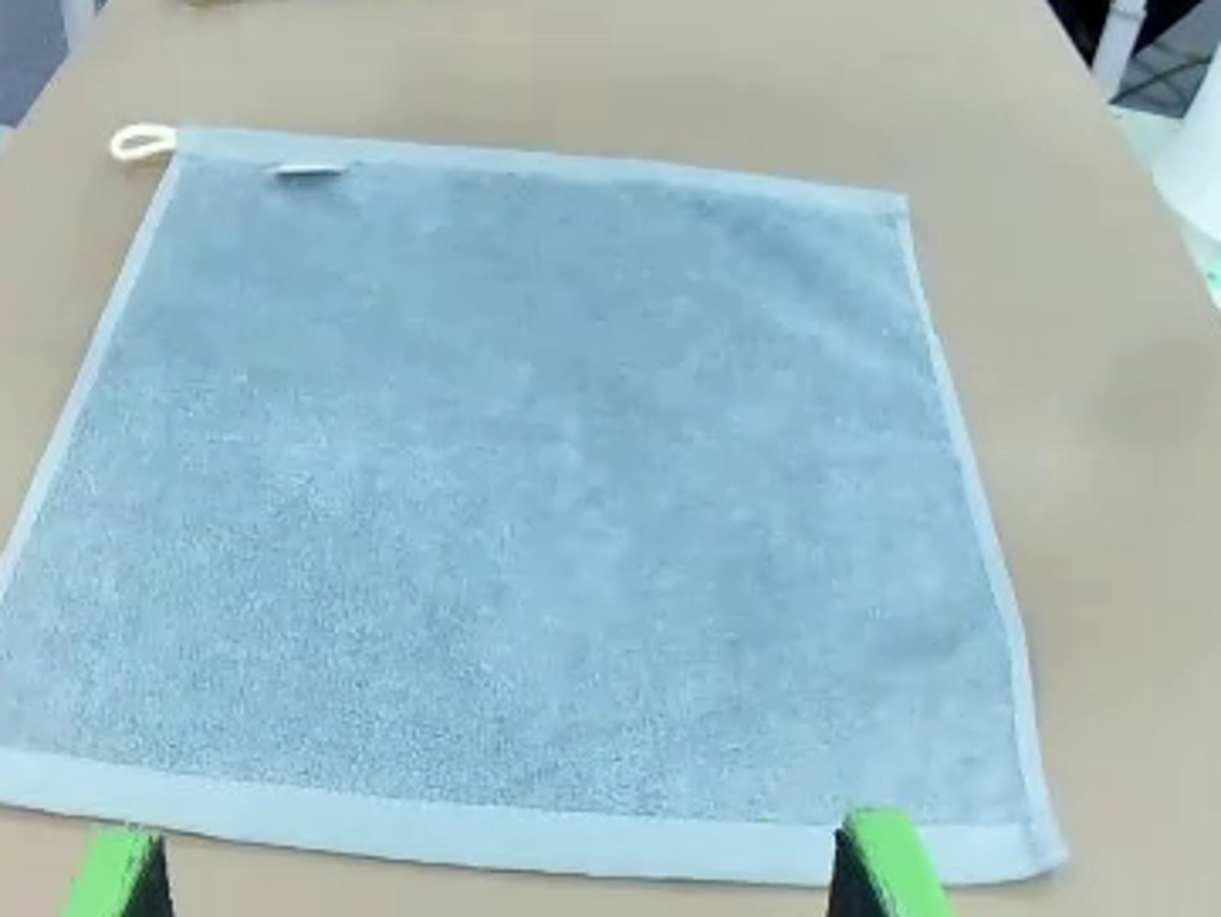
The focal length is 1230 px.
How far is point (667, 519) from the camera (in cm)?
41.6
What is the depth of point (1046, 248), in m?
0.533
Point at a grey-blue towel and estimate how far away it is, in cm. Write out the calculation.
Location: (509, 512)
Opposite edges: (39, 470), (997, 550)
Size in the image = sqrt((997 - 39)**2 + (550 - 470)**2) = 961 px
Real size ~ 34.3 cm
Depth = focal length * real size / size in the image = 1230 * 34.3 / 961 = 43.9 cm
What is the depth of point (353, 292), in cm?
48.7
